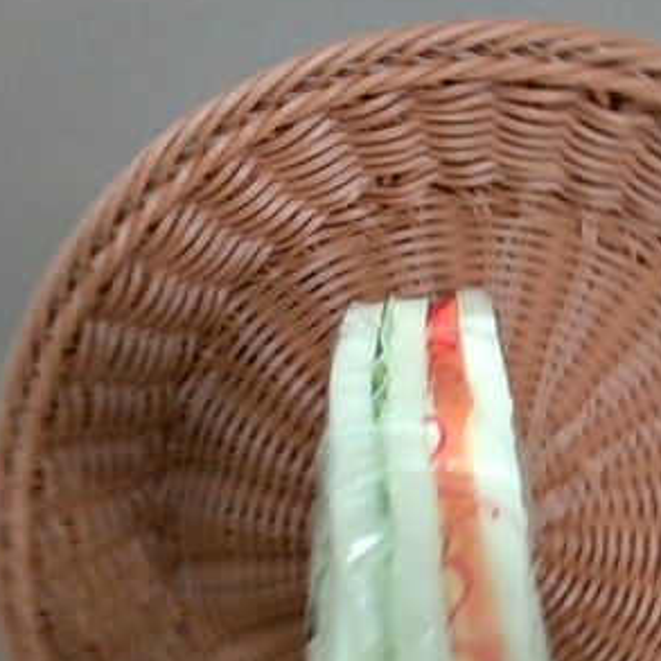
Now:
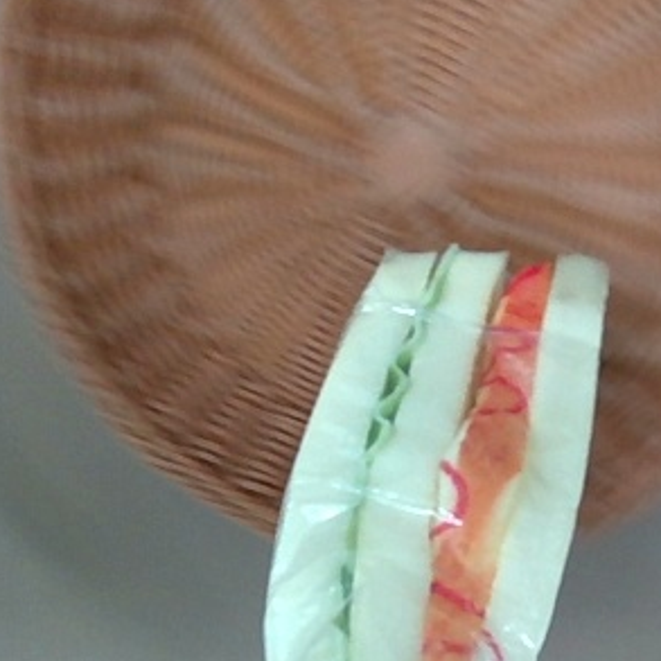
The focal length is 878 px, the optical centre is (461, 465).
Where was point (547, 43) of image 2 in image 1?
[631, 406]
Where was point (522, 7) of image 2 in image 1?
[607, 370]
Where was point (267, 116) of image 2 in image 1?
[313, 464]
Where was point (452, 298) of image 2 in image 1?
moved
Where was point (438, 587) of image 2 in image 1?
moved
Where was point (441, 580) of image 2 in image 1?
moved
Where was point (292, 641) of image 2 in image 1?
moved
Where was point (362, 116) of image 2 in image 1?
hidden
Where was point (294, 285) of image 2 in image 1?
hidden
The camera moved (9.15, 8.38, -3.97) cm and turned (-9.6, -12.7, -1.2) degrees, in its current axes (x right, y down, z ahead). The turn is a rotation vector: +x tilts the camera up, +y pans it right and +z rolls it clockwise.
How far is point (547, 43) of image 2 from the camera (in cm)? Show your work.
In image 1: (631, 406)
Lens distortion: small
With the camera's turn undone = (631, 406) rotated by (9.6, 12.7, 1.2) degrees = (857, 251)
Shift in x = 857 - 547 = 310 px
Pixels from centre = 857 - 461 = 396 px
Depth = (focal length * move right - pixels from centre * move ahead) / shift = (878 * 9.15 - 396 * (-3.97)) / 310 = (8033.7 - (-1572.12)) / 310 = 9605.82 / 310 = 31.0 cm
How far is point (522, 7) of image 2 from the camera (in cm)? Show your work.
In image 1: (607, 370)
Lens distortion: small
With the camera's turn undone = (607, 370) rotated by (9.6, 12.7, 1.2) degrees = (832, 210)
Shift in x = 832 - 522 = 310 px
Pixels from centre = 832 - 461 = 371 px
Depth = (focal length * move right - pixels from centre * move ahead) / shift = (878 * 9.15 - 371 * (-3.97)) / 310 = (8033.7 - (-1472.87)) / 310 = 9506.57 / 310 = 30.7 cm
